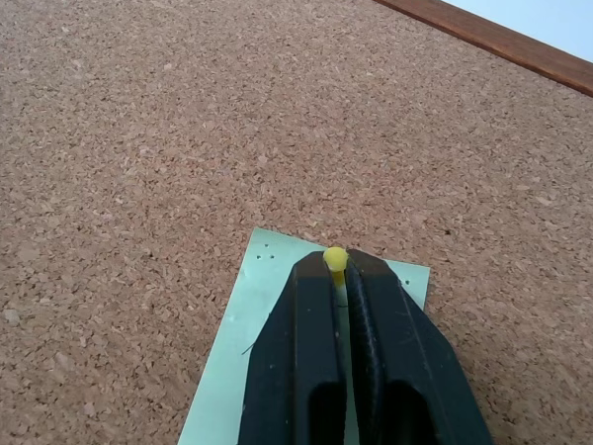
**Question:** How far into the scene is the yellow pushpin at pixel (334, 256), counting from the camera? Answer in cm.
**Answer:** 9.5cm

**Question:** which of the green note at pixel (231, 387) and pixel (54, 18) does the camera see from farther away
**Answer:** pixel (54, 18)

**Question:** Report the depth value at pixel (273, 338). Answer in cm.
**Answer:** 6.9cm

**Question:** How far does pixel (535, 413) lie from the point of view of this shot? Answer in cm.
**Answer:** 9.0cm

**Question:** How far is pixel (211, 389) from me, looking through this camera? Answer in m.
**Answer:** 0.091m

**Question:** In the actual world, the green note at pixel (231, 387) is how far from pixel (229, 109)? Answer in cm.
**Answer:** 9.5cm

